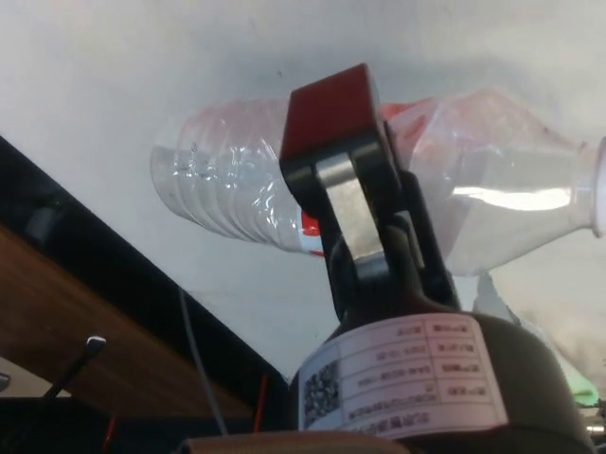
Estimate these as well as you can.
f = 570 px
Distance from camera to pixel (126, 337): does it exceed 70 centimetres? Return a boolean. -> True
Distance from camera to pixel (29, 142): does it exceed 40 centimetres? Return a boolean. -> True
Distance from camera to pixel (127, 88): does it exceed 33 centimetres? Return a boolean. -> True
Distance from camera to pixel (567, 362): does it exceed 40 centimetres? Return a boolean. -> True
